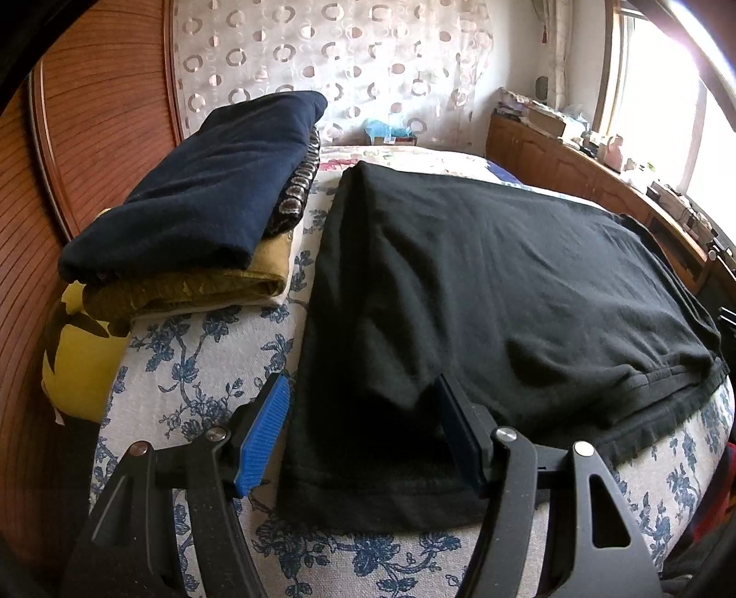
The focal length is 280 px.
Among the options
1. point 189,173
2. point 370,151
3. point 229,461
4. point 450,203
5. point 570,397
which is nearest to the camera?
point 229,461

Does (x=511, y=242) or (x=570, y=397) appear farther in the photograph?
(x=511, y=242)

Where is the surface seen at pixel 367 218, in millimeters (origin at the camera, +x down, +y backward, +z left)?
(-65, -198, -5)

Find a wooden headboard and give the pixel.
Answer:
(92, 138)

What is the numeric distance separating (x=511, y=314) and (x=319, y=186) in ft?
0.731

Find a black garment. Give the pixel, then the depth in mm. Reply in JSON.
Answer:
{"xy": [483, 285], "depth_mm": 164}

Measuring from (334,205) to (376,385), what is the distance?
6.81 inches

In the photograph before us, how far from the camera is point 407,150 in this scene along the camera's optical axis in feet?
3.980

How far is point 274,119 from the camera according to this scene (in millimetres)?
186

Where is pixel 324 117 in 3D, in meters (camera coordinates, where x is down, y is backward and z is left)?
(-1.261, -1.549, 0.242)

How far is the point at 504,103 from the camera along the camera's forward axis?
1508 millimetres

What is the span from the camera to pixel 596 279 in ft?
0.624

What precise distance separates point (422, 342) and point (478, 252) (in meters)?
0.097

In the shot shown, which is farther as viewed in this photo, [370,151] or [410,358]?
[370,151]

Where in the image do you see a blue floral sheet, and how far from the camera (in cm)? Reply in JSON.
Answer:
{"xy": [193, 368], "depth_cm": 12.6}

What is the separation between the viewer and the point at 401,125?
5.452ft

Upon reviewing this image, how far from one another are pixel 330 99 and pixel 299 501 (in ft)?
6.542

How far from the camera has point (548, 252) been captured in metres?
0.206

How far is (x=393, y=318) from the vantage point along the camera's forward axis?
13.3cm

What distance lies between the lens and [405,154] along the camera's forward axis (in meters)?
1.160
